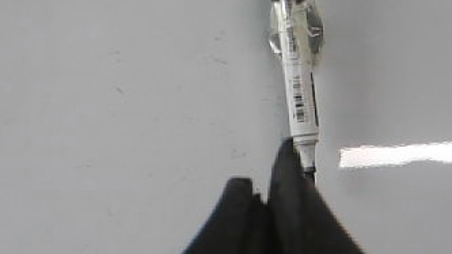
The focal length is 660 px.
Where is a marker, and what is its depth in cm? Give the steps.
Position in the image: (296, 25)
Edges: (275, 52), (321, 50)
Apparent size = √((321 − 275)² + (52 − 50)²) = 46 px
True size ≈ 2.5 cm
Depth = focal length × true size / apparent size = 660 × 2.5 / 46 = 35.9 cm
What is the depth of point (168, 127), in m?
0.36
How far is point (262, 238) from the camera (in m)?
0.11
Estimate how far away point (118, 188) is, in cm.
35.4
